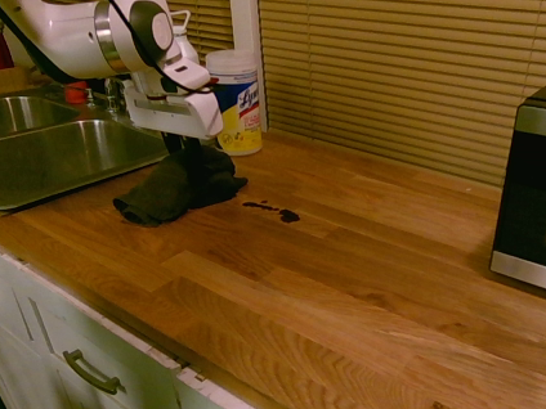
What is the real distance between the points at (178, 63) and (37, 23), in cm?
20.1
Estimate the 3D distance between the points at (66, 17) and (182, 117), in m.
0.210
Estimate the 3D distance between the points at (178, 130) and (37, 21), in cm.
25.5
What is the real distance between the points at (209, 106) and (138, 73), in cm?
11.5
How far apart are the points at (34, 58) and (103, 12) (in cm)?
11.1
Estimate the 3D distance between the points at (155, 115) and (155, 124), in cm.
1.9
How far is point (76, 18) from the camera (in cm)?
65.6
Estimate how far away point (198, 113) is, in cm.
78.3
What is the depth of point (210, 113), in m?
0.794
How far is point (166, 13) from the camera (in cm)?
71.4
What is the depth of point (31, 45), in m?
0.647
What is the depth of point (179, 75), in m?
0.770
